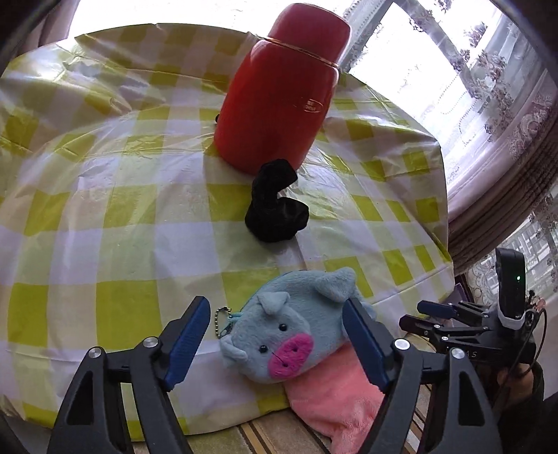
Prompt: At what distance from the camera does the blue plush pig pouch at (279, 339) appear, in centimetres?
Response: About 12 cm

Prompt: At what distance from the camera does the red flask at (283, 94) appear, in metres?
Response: About 0.19 m

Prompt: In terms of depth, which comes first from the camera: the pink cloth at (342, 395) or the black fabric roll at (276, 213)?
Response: The pink cloth

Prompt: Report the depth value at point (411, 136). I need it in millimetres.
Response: About 383 mm

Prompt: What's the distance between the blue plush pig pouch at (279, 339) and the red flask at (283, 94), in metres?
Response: About 0.22 m

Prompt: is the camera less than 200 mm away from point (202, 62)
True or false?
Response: False

